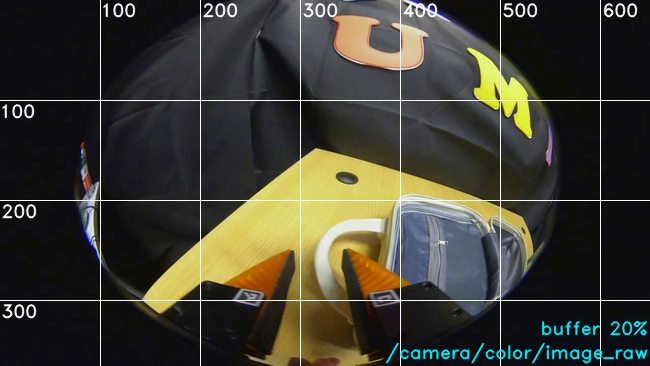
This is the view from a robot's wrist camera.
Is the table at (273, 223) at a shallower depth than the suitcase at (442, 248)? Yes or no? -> no
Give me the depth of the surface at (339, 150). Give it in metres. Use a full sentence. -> The camera is separated from the surface at (339, 150) by 0.457 m.
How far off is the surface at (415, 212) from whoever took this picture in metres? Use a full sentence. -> The picture puts the surface at (415, 212) at a depth of 0.182 m.
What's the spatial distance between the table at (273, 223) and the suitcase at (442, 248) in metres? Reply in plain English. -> Straight-line distance, the table at (273, 223) to the suitcase at (442, 248): 0.210 m.
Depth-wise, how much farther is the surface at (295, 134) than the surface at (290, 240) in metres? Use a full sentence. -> The front-to-back separation from the surface at (290, 240) back to the surface at (295, 134) is 0.282 m.
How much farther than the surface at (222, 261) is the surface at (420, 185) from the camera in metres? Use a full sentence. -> The depth offset of the surface at (420, 185) relative to the surface at (222, 261) is 0.234 m.
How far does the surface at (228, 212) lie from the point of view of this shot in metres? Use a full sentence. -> The distance from the camera to the surface at (228, 212) is 0.457 m.
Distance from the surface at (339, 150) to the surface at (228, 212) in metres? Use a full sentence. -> A string stretched from the surface at (228, 212) to the surface at (339, 150) would measure 0.422 m.
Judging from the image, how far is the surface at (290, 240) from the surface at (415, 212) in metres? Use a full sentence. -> A string stretched from the surface at (290, 240) to the surface at (415, 212) would measure 0.160 m.
